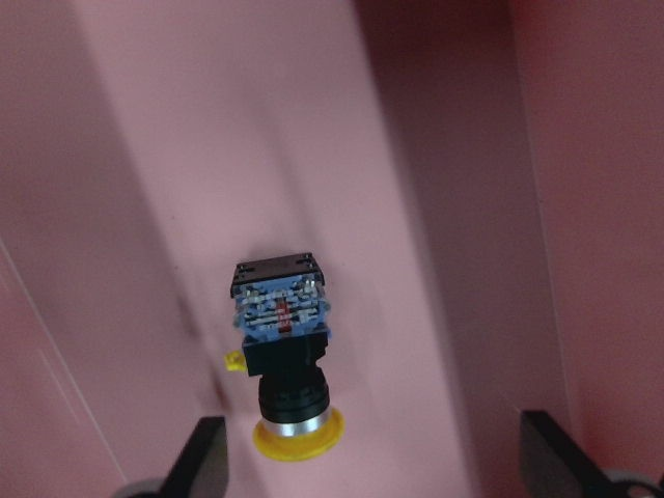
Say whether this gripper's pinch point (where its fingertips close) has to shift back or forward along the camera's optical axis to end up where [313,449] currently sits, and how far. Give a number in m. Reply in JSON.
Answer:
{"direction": "forward", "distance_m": 0.025}

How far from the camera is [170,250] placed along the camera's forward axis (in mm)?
196

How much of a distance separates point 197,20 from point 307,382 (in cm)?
14.1

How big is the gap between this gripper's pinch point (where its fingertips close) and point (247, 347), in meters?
0.052

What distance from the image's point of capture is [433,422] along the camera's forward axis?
239mm

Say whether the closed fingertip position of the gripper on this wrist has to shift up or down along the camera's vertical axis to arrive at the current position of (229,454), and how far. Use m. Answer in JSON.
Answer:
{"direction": "down", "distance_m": 0.039}

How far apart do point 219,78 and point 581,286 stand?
6.87 inches

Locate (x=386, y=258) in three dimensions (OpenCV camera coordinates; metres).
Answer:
(0.023, 0.004, 0.211)

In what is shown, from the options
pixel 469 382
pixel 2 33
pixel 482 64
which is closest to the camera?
pixel 2 33

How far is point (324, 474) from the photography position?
238mm

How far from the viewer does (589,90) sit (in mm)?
174

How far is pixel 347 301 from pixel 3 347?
0.144 metres

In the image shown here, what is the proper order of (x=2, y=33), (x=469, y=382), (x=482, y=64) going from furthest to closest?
(x=469, y=382)
(x=482, y=64)
(x=2, y=33)

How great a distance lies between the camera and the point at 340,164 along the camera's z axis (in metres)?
0.197

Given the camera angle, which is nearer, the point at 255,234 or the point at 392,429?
the point at 255,234

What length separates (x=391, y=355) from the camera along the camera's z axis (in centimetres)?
22.5

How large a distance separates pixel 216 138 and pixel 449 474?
202 millimetres

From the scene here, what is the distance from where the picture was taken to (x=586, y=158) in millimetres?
185

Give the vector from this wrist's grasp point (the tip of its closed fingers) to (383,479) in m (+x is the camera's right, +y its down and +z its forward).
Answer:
(0.013, 0.059, 0.084)

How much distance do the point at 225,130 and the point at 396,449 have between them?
17.2 centimetres

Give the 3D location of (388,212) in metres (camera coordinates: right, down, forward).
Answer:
(0.024, -0.016, 0.206)

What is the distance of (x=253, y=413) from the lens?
0.730ft

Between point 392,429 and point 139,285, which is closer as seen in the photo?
point 139,285

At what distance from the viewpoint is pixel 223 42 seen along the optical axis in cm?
17.8

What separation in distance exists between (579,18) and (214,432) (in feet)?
0.591

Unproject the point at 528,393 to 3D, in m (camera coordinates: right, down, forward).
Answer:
(0.099, 0.072, 0.244)

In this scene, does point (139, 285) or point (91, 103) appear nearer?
point (91, 103)
